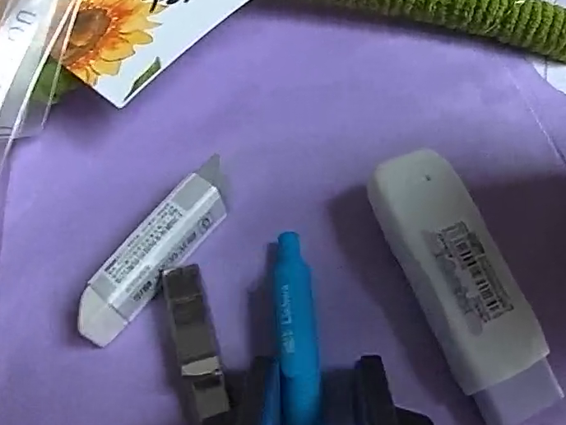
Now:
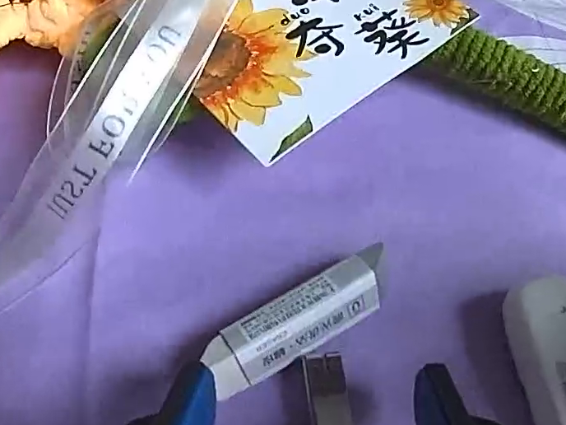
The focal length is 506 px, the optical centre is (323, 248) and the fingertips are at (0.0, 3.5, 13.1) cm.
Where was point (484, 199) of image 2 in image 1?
[354, 102]
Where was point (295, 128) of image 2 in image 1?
[146, 69]
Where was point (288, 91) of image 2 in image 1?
[141, 41]
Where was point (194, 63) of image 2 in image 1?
[52, 36]
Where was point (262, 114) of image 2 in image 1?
[118, 66]
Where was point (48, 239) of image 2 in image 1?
out of view
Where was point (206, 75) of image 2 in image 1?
[72, 46]
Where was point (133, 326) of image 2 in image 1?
[32, 278]
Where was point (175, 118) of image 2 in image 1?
[49, 87]
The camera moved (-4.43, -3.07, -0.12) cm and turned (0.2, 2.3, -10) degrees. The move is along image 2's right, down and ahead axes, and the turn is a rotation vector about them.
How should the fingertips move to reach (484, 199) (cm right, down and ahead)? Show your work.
Same point in image 1: (354, 102)
Lens distortion: small
With the camera's turn undone = (354, 102) rotated by (-0.2, -2.3, 10) degrees = (358, 110)
Shift in x = 358 − 484 = -126 px
Pixels from centre = 358 − 323 = 35 px
Depth = (focal length × move right − pixels from centre × move ahead) / shift = (506 × (-4.43) − 35 × (-0.12)) / (-126) = (-2241.58 − (-4.2)) / (-126) = -2237.38 / (-126) = 17.8 cm
Right of the camera ≈ 5.9 cm
Down from the camera ≈ -1.8 cm
Offset = (right, down, depth) − fingertips = (5.9, -1.8, 17.8) − (0.0, 3.5, 13.1) = (5.9, -5.3, 4.7) cm
Between the fingers? no
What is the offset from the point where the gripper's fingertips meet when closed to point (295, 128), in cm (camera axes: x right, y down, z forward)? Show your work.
Same point in image 1: (146, 69)
Lens distortion: too large to triangulate
Depth ≈ 14.9 cm
Right of the camera = (x − centre x) × depth / focal length = (295 − 323) × 14.9 / 506 = -0.8 cm
Down from the camera = (y − centre y) × depth / focal length = (128 − 248) × 14.9 / 506 = -3.5 cm
Offset = (right, down, depth) − fingertips = (-0.8, -3.5, 14.9) − (0.0, 3.5, 13.1) = (-0.8, -7.0, 1.8) cm
Between the fingers? no
